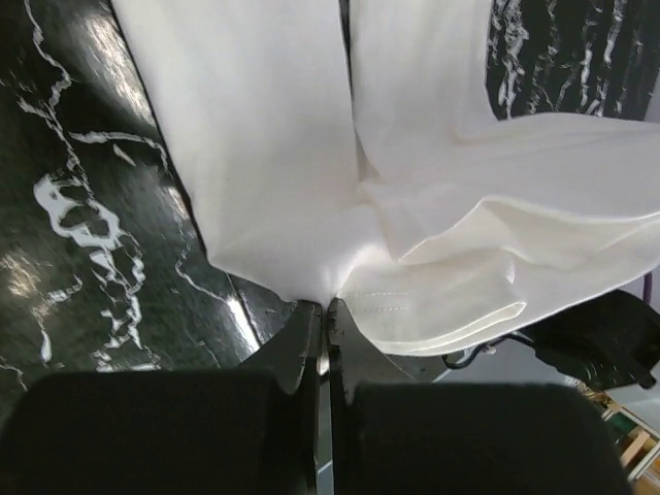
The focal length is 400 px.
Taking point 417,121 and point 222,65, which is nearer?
point 222,65

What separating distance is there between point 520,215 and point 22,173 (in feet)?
0.70

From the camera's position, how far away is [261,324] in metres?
0.28

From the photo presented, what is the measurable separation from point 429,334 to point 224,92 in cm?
14.7

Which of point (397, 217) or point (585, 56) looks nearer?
point (397, 217)

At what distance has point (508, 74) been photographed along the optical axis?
1.001 feet

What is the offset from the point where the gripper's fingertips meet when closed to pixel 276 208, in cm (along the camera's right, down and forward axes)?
(-2.8, -4.3, 7.4)

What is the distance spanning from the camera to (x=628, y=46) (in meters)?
0.38

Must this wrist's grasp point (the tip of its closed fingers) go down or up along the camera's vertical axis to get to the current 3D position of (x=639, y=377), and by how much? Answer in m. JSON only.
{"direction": "down", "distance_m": 0.084}

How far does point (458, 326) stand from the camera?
0.543 ft

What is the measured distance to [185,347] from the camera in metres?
0.26

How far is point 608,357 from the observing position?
33.5cm

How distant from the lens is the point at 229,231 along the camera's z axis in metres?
0.22

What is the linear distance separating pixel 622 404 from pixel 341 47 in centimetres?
36.5

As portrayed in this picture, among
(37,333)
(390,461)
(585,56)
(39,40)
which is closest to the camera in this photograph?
(390,461)

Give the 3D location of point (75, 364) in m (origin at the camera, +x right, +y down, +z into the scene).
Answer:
(-0.140, 0.062, 0.218)

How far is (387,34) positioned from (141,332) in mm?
221

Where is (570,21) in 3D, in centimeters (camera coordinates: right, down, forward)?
(19.1, -18.4, 31.8)

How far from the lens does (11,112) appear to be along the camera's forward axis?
0.16 meters

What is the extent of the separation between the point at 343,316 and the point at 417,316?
0.06 m

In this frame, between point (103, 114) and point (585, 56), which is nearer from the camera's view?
point (103, 114)

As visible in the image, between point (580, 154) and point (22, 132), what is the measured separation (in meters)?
0.24

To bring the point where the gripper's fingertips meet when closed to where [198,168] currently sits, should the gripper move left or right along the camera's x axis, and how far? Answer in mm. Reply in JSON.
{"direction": "left", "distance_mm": 65}

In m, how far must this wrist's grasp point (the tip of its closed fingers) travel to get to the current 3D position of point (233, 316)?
0.13

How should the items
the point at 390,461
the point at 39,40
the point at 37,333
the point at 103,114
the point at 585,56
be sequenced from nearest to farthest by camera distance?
the point at 390,461, the point at 39,40, the point at 103,114, the point at 37,333, the point at 585,56

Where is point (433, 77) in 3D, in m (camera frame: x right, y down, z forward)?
(0.064, -0.110, 0.252)

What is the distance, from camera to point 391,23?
0.22 metres
